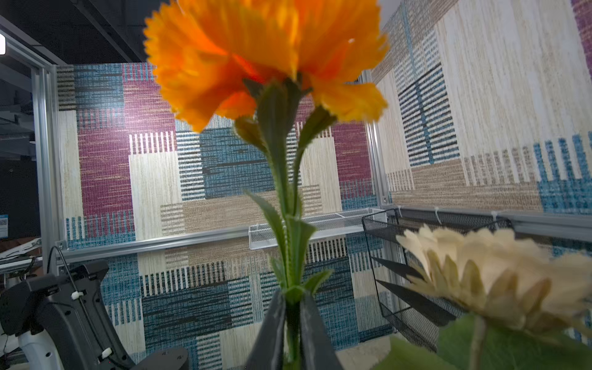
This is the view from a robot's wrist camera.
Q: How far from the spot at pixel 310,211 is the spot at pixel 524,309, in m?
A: Best guess: 0.648m.
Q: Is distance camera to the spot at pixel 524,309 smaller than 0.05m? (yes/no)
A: no
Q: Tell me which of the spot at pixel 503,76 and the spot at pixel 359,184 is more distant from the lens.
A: The spot at pixel 359,184 is deeper.
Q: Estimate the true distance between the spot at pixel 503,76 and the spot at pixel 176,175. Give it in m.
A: ~0.822m
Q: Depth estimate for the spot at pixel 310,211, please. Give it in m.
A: The spot at pixel 310,211 sits about 0.741m away.
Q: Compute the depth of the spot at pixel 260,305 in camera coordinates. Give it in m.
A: It's roughly 0.687m from the lens.
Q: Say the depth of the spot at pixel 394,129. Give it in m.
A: I'd say 0.681m.
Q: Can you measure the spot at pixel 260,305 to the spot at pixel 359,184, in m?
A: roughly 0.523m
